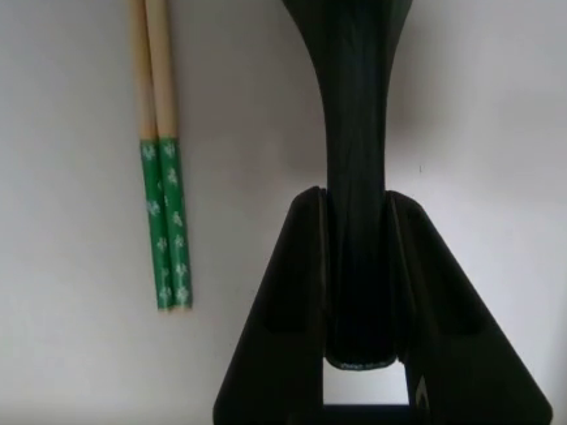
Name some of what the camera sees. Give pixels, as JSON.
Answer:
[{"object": "black utensil", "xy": [352, 112]}]

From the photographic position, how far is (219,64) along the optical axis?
7.01 inches

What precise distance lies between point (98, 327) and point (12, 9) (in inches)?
5.50

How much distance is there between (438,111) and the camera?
174mm

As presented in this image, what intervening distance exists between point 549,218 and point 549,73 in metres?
0.064

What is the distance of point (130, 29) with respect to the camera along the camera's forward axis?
174mm

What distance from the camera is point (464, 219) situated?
0.186 metres

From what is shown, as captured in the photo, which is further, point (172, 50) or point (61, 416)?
point (61, 416)

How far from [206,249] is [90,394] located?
98 mm

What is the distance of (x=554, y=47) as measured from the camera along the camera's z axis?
163mm

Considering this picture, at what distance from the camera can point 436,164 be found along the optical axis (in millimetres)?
180

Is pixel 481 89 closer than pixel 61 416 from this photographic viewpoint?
Yes

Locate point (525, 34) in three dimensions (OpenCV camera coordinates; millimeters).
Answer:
(99, -73, 164)

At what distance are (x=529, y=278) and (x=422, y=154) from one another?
0.263 feet

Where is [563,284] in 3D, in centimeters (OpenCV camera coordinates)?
(13.3, 3.4, 18.8)

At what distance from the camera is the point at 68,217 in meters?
0.199

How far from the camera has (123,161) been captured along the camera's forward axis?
0.627 ft
